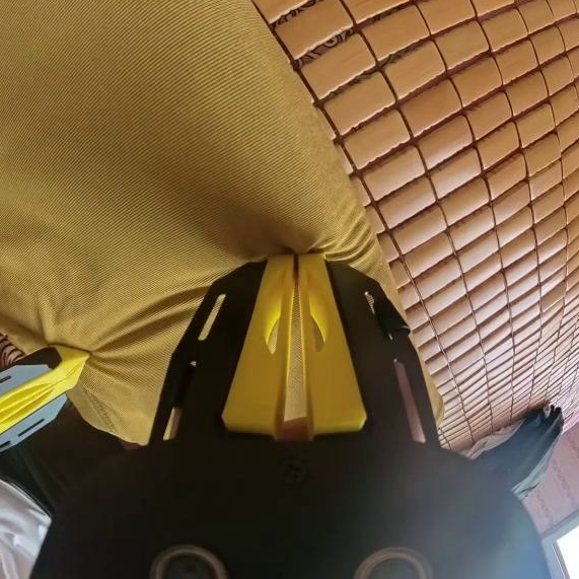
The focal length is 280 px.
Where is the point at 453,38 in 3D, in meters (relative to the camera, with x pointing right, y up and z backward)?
(0.096, 0.140, -0.103)

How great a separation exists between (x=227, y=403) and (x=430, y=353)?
0.233 m

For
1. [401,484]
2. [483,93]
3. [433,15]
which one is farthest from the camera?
[483,93]

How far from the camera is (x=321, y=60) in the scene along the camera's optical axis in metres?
0.114

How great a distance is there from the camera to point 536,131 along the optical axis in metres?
0.134

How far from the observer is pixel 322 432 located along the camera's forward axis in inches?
2.42

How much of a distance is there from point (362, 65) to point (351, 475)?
16.8 cm

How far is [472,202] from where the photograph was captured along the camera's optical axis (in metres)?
0.167

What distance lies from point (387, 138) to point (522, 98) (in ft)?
0.360

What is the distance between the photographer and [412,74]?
4.67 inches

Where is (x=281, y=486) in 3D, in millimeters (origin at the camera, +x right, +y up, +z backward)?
(-2, -37, -47)

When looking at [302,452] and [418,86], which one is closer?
[302,452]

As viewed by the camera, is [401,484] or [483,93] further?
[483,93]

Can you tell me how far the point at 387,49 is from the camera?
0.110m

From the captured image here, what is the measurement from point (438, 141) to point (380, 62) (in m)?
0.060

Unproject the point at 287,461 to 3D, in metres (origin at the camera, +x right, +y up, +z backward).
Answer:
(-0.001, -0.034, -0.051)

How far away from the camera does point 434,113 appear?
132 mm

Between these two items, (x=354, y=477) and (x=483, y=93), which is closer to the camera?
(x=354, y=477)

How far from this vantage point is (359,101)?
128 millimetres

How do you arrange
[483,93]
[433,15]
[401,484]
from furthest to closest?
[483,93], [433,15], [401,484]

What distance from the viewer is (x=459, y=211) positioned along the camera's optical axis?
170 mm

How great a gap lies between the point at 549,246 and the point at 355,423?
0.264 metres

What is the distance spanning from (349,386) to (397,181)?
13.5cm
